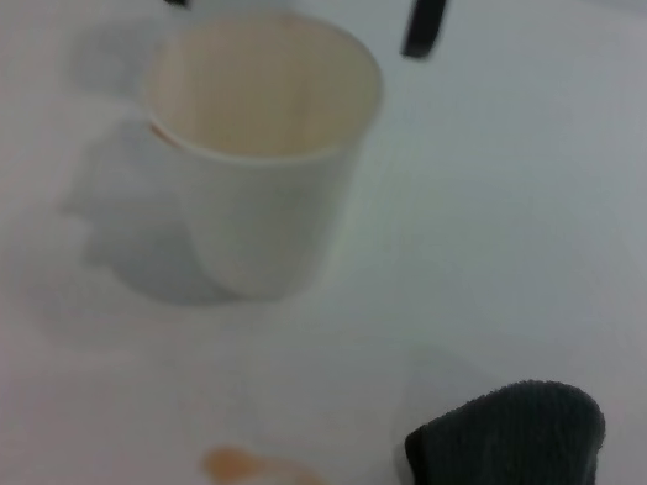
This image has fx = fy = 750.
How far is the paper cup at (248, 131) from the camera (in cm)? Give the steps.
Actual size ~ 9.0 cm
Edges: (201, 261), (290, 16)
Apparent size = sqrt((290 - 201)**2 + (261 - 16)**2) = 261 px
Distance from the camera = focal length * actual size / apparent size = 750 * 9.0 / 261 = 25.9 cm
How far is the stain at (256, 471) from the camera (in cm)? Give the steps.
Actual size ~ 3.7 cm
Edges: (202, 464), (324, 482)
Apparent size = sqrt((324 - 202)**2 + (482 - 464)**2) = 123 px
Distance from the camera = focal length * actual size / apparent size = 750 * 3.7 / 123 = 22.6 cm
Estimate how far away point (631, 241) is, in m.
0.301
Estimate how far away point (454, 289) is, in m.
0.279
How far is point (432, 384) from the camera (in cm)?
25.3
